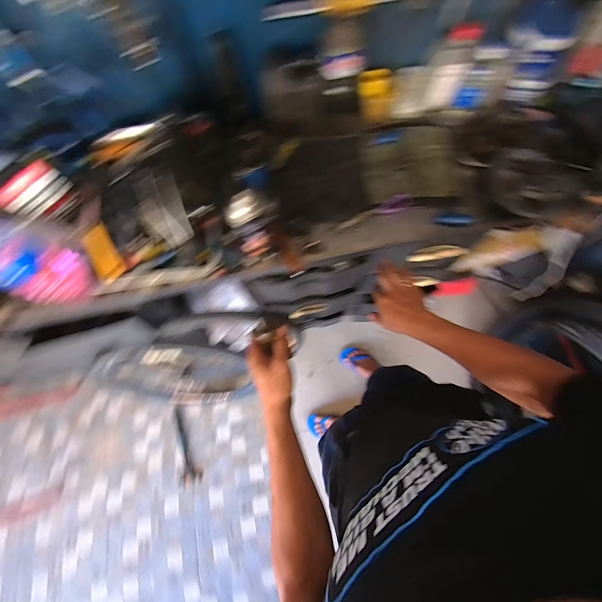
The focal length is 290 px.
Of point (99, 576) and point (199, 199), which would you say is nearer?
point (199, 199)

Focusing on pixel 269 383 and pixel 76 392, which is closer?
pixel 269 383

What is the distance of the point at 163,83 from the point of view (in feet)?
2.006

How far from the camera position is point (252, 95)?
2.171 feet

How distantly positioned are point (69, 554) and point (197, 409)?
80.0 cm

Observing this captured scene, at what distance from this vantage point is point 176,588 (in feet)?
4.032

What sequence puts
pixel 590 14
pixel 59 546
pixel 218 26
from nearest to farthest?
pixel 218 26 < pixel 590 14 < pixel 59 546

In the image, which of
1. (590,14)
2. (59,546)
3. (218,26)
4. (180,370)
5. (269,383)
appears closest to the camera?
(269,383)

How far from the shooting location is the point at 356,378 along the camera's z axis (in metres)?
1.389

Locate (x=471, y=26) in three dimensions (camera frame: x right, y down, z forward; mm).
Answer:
(366, -589, 626)

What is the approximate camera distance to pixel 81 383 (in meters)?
1.442

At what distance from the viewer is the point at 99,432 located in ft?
4.651

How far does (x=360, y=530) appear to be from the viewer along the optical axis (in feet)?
0.870

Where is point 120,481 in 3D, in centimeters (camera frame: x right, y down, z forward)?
(-84.3, 84.1, 135.8)

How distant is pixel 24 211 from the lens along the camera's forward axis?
64.0 centimetres

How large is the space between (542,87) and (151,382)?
173.3cm

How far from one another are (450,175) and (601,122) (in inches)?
14.78

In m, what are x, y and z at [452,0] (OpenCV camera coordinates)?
(0.306, -0.609, 0.590)

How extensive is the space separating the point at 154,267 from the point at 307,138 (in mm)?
505

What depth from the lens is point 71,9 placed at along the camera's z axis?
1.579 feet

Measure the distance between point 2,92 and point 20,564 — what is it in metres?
1.864

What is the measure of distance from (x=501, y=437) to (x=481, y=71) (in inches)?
32.51
